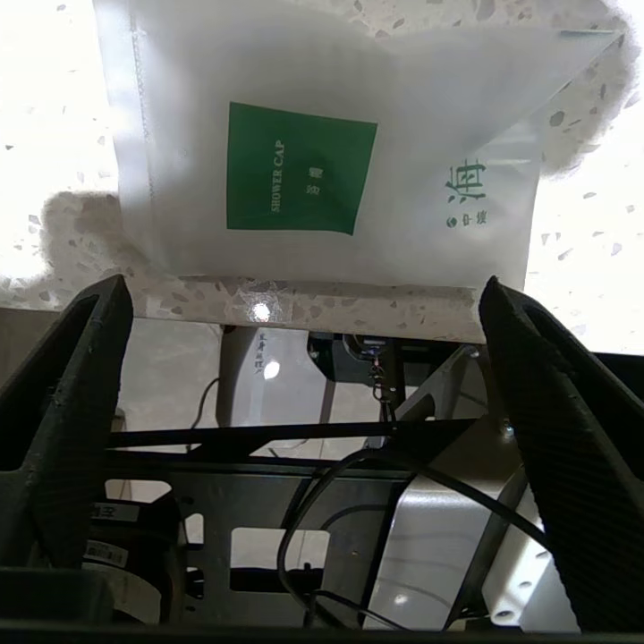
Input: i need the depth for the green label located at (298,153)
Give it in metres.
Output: 0.126 m
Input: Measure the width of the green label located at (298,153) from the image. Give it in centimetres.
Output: 3.1 cm
